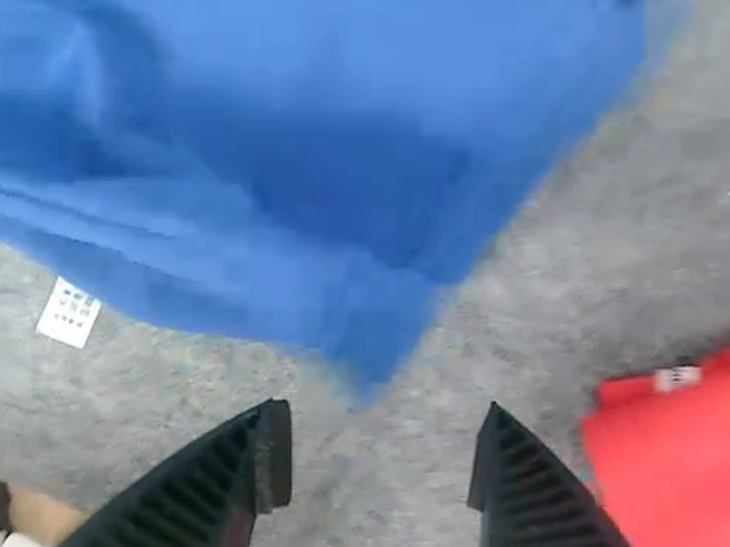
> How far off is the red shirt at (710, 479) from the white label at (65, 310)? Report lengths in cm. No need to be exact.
20 centimeters.
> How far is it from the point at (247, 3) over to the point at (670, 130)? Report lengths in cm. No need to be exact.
11 centimeters.
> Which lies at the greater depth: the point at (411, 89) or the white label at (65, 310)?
The white label at (65, 310).
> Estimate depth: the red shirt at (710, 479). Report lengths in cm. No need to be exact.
20 centimeters.
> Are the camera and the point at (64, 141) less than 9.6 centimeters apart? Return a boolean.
False
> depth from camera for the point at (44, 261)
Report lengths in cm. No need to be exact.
20 centimeters.
